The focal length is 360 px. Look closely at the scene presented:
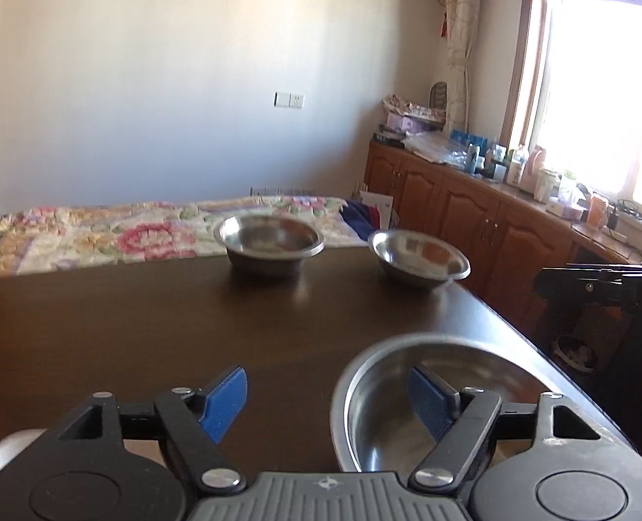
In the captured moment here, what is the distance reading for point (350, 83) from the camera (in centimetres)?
203.5

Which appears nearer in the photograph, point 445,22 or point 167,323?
point 167,323

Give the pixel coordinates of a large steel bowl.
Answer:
[390, 389]

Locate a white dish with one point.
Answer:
(11, 442)

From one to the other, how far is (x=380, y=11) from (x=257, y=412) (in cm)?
237.3

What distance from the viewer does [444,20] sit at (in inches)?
78.11

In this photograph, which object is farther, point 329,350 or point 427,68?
point 427,68

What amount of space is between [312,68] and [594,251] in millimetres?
1737

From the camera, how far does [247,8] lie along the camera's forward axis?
1618 millimetres

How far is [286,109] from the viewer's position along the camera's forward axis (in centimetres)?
197.7

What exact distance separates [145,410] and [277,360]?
209mm

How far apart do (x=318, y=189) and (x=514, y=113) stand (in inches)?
50.32

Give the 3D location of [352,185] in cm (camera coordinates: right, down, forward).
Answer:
(20.2, -49.9, 235.2)

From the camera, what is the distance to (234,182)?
2.060 m

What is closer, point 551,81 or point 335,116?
point 551,81

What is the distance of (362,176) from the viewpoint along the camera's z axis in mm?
2351

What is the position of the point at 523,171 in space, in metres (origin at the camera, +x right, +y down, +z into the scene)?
(0.936, -0.435, 1.463)

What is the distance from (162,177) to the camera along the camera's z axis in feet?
6.154

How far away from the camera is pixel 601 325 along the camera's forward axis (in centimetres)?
111.8

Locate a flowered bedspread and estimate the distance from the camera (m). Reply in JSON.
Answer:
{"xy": [109, 235], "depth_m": 1.022}

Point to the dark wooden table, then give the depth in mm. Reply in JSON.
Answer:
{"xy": [132, 330], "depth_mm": 291}
